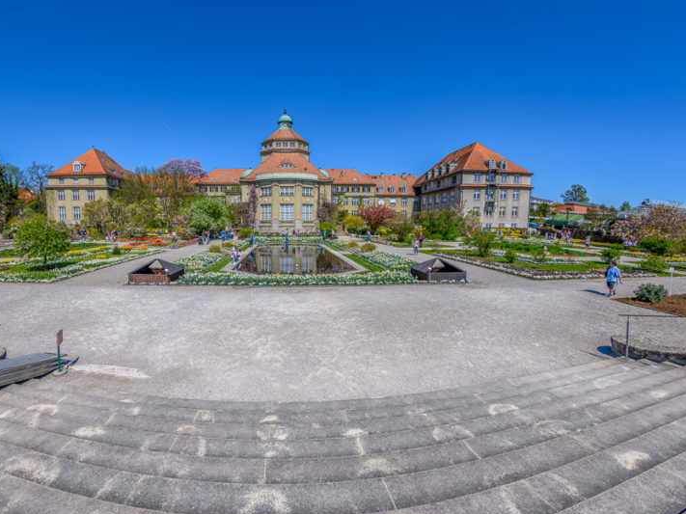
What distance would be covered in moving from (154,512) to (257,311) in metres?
8.81

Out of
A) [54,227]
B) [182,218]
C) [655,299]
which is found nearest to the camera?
[655,299]

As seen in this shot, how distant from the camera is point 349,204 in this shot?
7689 centimetres

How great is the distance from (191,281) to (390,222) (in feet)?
113

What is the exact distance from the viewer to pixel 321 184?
62838 millimetres

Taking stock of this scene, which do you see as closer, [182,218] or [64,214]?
[182,218]

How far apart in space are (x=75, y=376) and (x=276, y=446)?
194 inches

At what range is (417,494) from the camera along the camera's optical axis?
3537mm

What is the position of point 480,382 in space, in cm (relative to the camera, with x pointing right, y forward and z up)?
(259, 735, -247)

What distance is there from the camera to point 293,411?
542 centimetres

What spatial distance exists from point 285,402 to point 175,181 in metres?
56.5

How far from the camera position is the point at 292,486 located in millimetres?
3428

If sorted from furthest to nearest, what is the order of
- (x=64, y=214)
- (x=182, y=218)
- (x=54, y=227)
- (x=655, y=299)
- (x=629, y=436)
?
(x=64, y=214)
(x=182, y=218)
(x=54, y=227)
(x=655, y=299)
(x=629, y=436)

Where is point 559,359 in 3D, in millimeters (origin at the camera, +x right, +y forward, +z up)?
(4779, 8848, -2344)

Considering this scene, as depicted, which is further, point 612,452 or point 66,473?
point 612,452

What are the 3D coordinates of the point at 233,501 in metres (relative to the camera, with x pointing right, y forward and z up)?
(-1.04, 3.10, -2.30)

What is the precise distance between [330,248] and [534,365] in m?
27.9

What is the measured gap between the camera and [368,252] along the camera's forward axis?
30.4 meters

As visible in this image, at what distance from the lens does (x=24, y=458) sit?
3.22m

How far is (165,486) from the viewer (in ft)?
10.4

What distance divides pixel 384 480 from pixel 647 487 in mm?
2484

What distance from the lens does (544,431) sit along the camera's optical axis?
5035 mm

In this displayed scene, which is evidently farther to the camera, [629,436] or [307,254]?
[307,254]
